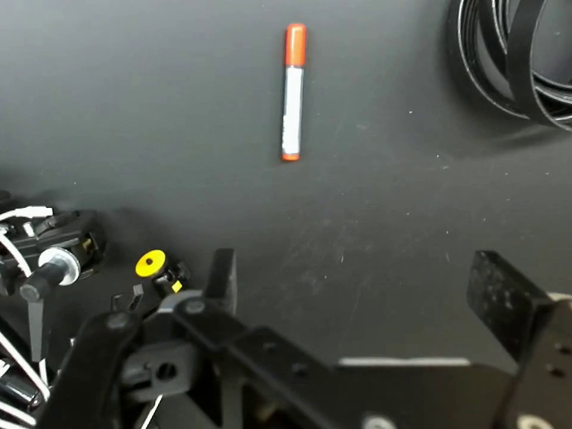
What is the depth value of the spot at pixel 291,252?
50.5 cm

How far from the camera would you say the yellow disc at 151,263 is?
45.4 cm

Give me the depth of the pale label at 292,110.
43.5 cm

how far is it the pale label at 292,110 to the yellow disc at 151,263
21.5 cm

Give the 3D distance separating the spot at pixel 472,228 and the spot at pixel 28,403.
50.8 cm

